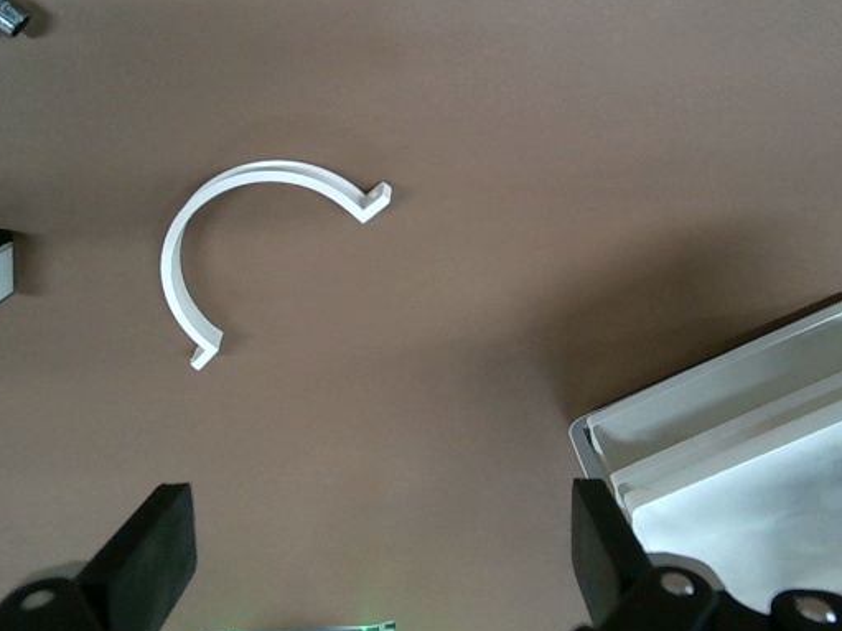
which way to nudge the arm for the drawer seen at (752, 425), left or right Right.
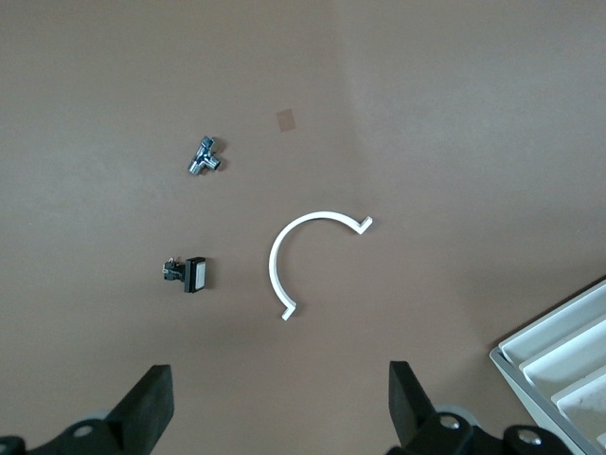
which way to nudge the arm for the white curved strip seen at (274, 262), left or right Left.
